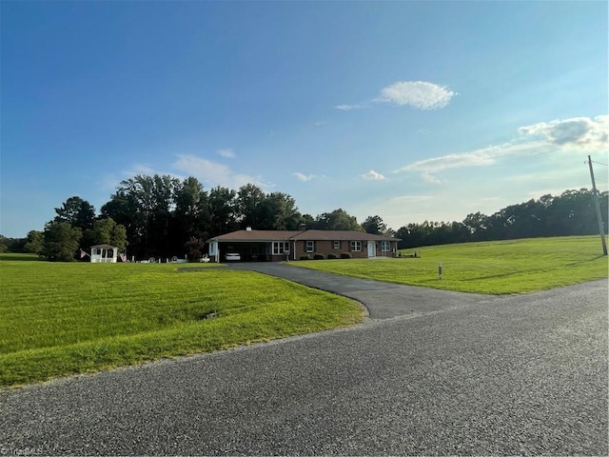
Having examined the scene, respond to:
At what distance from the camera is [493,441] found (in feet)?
9.45

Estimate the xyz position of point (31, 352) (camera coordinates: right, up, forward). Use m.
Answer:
(-4.78, -2.18, 5.75)

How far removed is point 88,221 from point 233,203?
29.3m

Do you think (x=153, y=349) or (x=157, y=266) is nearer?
(x=153, y=349)

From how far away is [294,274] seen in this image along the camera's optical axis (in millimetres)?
19547

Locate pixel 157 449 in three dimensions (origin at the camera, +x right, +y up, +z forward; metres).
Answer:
(-1.23, -1.85, 2.74)

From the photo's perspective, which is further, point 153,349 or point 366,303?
point 366,303

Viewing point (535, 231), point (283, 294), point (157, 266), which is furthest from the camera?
point (535, 231)

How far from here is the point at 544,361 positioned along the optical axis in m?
4.82

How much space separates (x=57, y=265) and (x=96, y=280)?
16.3 m

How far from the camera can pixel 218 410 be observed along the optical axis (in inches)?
132

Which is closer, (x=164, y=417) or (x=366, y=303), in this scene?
(x=164, y=417)

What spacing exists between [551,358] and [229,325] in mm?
5869

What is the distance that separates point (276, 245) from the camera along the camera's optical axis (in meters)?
39.4

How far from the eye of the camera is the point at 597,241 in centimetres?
4509

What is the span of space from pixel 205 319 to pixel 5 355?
436 centimetres

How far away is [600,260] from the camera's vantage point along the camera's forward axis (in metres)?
25.3

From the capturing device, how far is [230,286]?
13984 mm

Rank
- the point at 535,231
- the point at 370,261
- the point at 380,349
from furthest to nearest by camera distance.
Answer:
the point at 535,231, the point at 370,261, the point at 380,349

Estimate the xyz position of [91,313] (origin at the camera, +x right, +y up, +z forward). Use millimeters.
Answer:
(-6387, -2558, 9844)

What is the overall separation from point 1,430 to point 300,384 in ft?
9.56

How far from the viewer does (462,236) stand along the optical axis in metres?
79.6

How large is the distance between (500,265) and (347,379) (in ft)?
82.4
